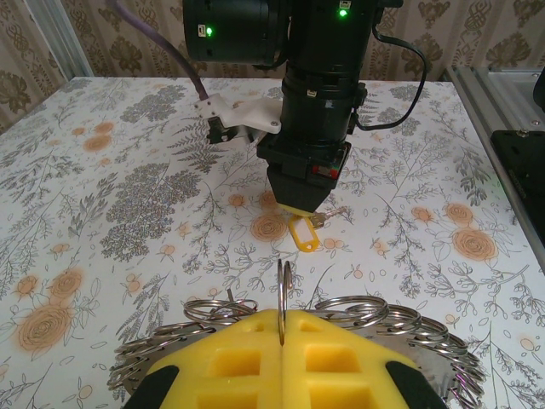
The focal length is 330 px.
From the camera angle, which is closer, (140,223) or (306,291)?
(306,291)

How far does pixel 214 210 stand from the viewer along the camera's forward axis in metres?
0.373

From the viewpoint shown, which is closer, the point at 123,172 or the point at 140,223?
the point at 140,223

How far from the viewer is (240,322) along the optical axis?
0.082 metres

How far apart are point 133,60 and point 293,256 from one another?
1.900ft

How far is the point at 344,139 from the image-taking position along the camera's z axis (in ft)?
0.877

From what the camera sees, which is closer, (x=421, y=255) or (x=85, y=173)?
(x=421, y=255)

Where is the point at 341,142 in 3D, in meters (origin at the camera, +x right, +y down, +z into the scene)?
(0.053, -0.050, 0.266)

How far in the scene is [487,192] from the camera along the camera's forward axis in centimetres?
36.9

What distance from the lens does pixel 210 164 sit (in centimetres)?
43.1

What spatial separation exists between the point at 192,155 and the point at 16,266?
22.9 cm

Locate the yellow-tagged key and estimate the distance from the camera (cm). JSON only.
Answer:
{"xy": [302, 236], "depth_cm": 33.6}

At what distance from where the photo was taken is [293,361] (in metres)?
0.065

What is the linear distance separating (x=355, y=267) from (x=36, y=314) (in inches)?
11.49

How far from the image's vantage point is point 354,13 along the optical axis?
0.650 ft

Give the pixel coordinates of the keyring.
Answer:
[400, 324]

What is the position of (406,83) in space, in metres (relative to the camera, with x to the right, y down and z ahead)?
(0.222, -0.206, 0.558)

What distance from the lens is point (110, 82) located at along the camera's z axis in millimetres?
625

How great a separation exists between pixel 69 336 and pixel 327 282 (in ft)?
0.742
